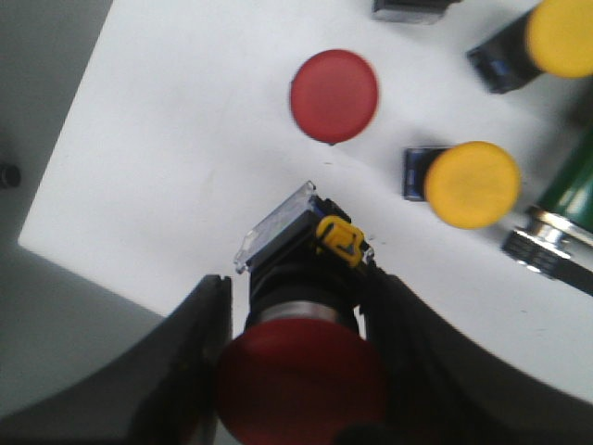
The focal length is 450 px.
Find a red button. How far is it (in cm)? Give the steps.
Location: (334, 92)
Opposite edges: (313, 138), (355, 54)
Size in the image = √((355 − 313)² + (138 − 54)²) = 94 px
True size ≈ 3.8 cm
Distance from the camera = focal length × true size ÷ size in the image = 450 × 3.8 ÷ 94 = 18.2 cm
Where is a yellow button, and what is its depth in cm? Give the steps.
Location: (473, 183)
Opposite edges: (436, 212), (510, 156)
Size in the image = √((510 − 436)² + (212 − 156)²) = 93 px
True size ≈ 3.8 cm
Distance from the camera = focal length × true size ÷ size in the image = 450 × 3.8 ÷ 93 = 18.4 cm
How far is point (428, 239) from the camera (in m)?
0.275
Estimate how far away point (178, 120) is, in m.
0.273
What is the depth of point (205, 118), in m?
0.272
